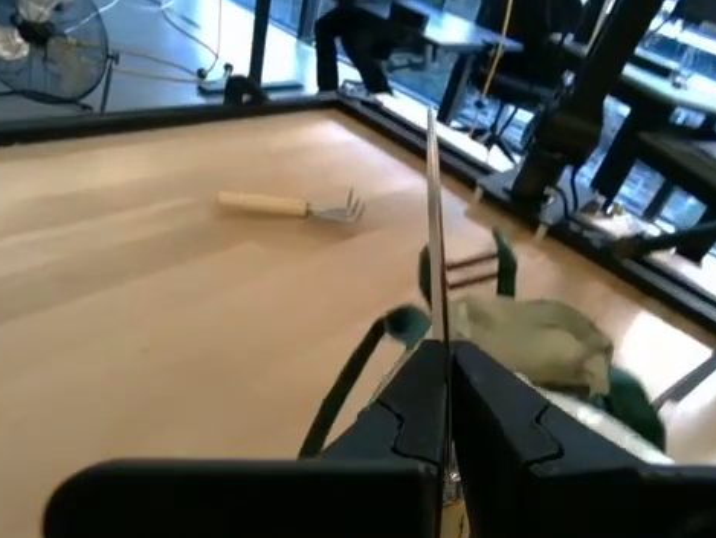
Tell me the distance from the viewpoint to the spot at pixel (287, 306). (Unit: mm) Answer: 439mm from the camera.
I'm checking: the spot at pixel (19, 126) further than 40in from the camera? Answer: No
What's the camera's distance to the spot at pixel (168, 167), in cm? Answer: It's about 57.6cm away.
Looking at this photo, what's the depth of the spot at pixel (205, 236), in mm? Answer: Roughly 491mm.
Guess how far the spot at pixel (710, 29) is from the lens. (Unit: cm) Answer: 103.5cm from the camera.
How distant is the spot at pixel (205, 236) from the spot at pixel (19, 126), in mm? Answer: 240mm
